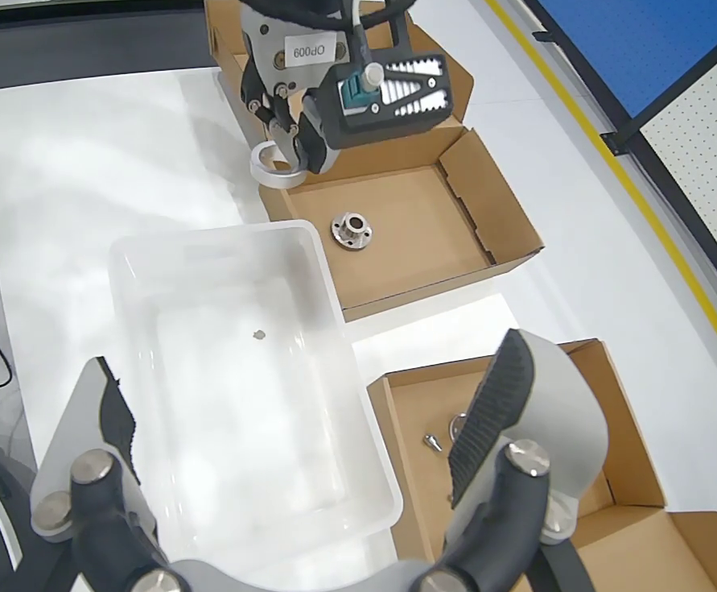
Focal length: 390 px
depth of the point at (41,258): 37.0 centimeters
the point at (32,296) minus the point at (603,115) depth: -163.2 centimeters
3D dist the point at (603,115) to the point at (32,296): 238.7 centimeters
